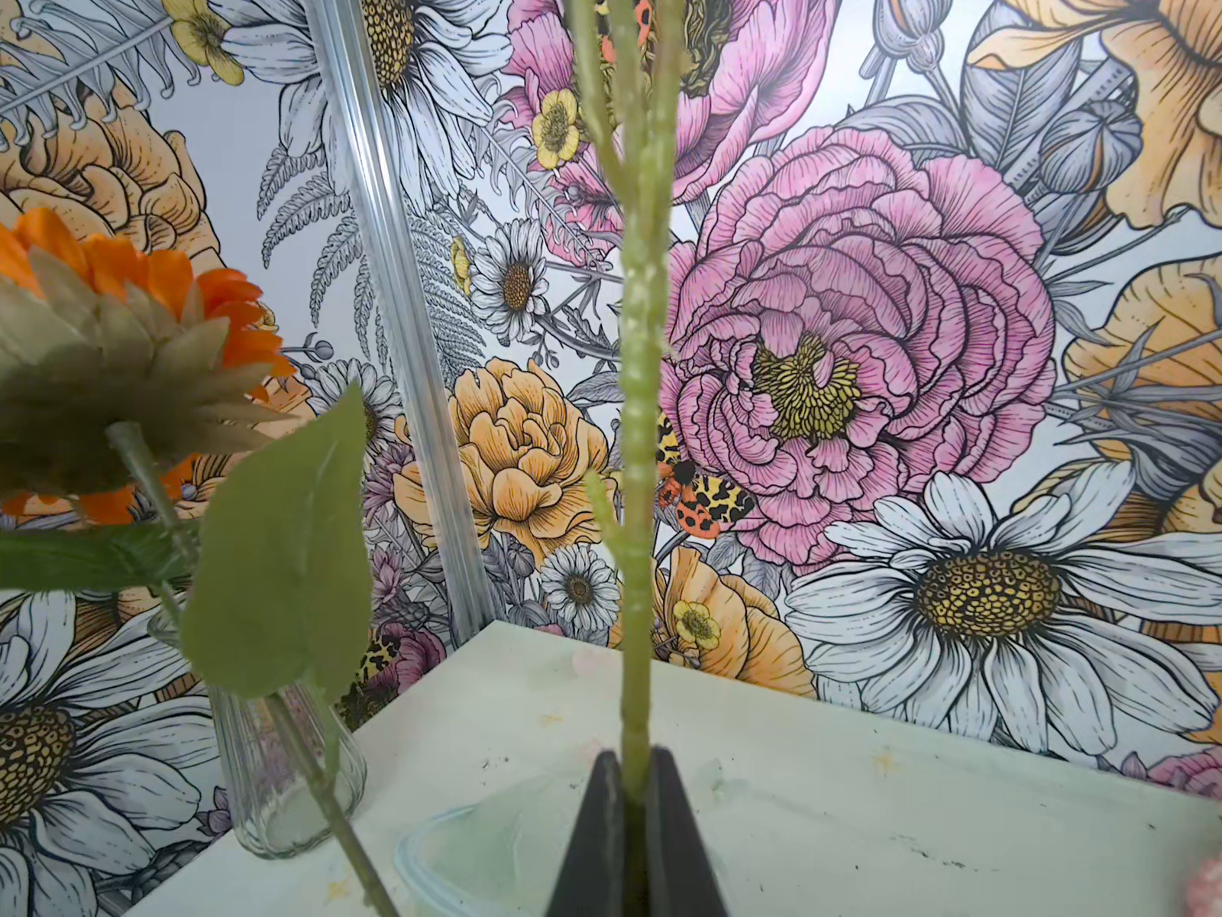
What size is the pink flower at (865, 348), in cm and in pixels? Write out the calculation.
Physical size ~ 28.5 cm
Edges: (770, 157), (930, 477)
Size in pixels = sqrt((930 - 770)**2 + (477 - 157)**2) = 358 px
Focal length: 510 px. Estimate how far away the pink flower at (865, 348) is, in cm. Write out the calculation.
Distance = focal length * physical size / size in pixels = 510 * 28.5 / 358 = 40.6 cm
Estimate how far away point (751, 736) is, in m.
0.497
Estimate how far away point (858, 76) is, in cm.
38.2
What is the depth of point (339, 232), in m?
0.592
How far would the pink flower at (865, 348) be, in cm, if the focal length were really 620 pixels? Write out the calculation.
Distance = focal length * physical size / size in pixels = 620 * 28.5 / 358 = 49.4 cm
